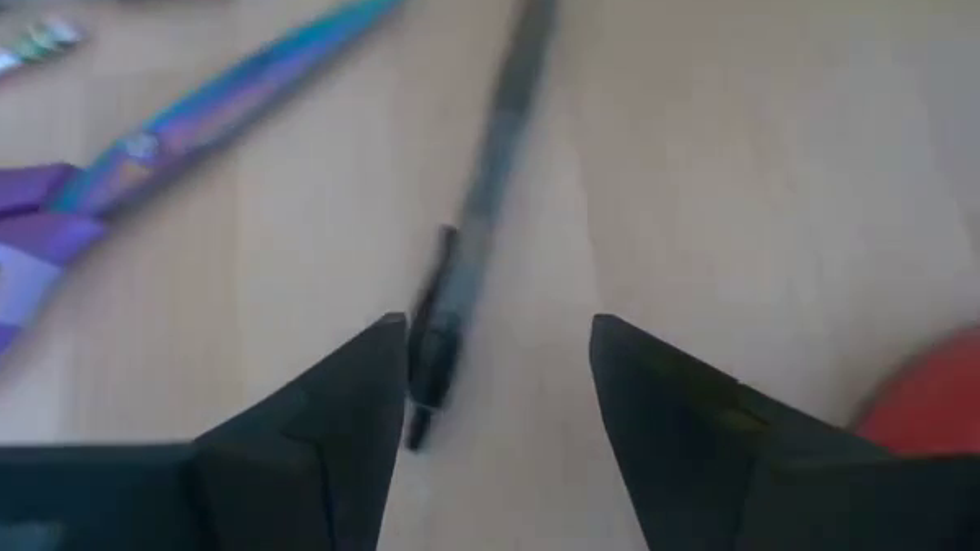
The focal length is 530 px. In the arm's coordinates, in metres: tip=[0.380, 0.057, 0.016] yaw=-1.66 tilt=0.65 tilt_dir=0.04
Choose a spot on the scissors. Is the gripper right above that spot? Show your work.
Scissors: pixel (22, 218)
Spot straight below the gripper: (506, 354)
Gap right in the image ≈ -0.128 m
Gap up in the image ≈ 0.035 m
Image right, in the arm's axes = (cos(yaw), sin(yaw)) = (cos(-1.66), sin(-1.66)) = (-0.089, -0.996)
Image up, in the arm's axes = (-sin(yaw), cos(yaw)) = (0.996, -0.089)
Move = gap right × image right + gap up × image up = -0.128 × (-0.089, -0.996) + 0.035 × (0.996, -0.089) = (0.046, 0.124) m
New position = tip + move = (0.380, 0.057) + (0.046, 0.124) = (0.426, 0.181) m
Distance to move = √(0.046² + 0.124²) = 0.132 m
Lined up (within 0.02 m)? 0.132 ≥ 0.02, so no
